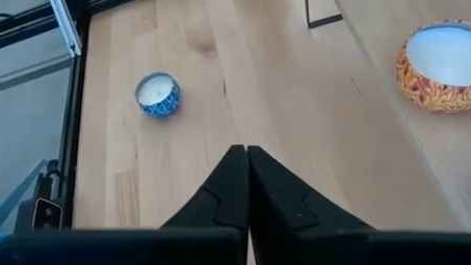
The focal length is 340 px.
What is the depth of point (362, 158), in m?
0.376
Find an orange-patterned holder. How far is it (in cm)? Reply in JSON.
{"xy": [452, 61], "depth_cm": 21.9}
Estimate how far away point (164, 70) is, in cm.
53.7
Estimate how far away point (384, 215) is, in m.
0.338
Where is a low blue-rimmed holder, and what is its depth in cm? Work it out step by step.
Pixel: (157, 89)
Opposite edges: (142, 110), (174, 79)
Apparent span = sqrt((174 - 142)**2 + (110 - 79)**2) = 45 px
Real span ~ 6.1 cm
Distance = focal length * real span / apparent span = 340 * 6.1 / 45 = 46.1 cm
